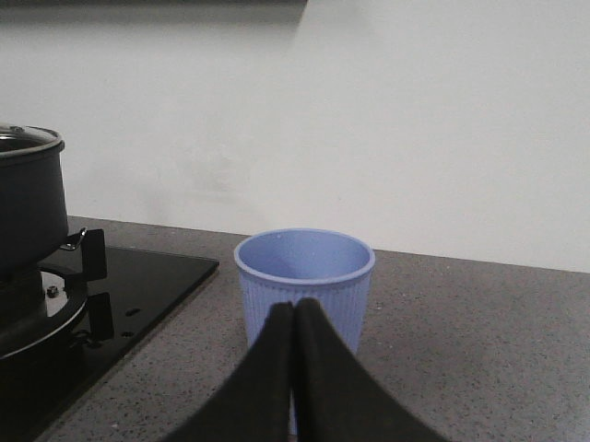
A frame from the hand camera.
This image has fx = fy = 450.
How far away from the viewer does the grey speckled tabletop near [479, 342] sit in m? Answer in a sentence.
The depth is 0.370 m.
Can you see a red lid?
nope
